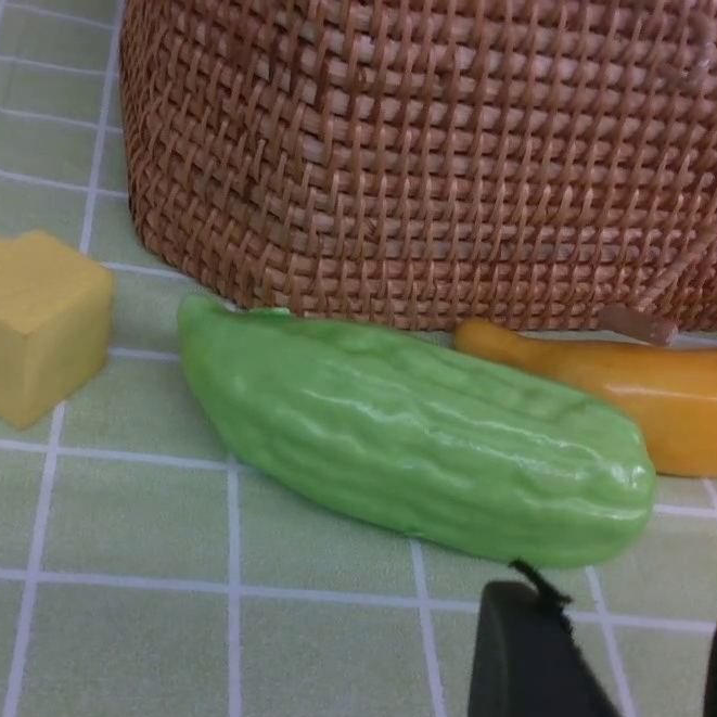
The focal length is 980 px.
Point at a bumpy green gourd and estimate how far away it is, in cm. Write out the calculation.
Pixel: (443, 446)
Edge pixels: (181, 360), (650, 514)
Span in the image = √((650 - 181)² + (514 - 360)²) = 494 px
Physical span ≈ 12.3 cm
Depth = focal length × physical span / span in the image = 980 × 12.3 / 494 = 24.4 cm
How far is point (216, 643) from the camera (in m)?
0.225
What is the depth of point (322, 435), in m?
0.235
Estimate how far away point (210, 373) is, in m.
0.247
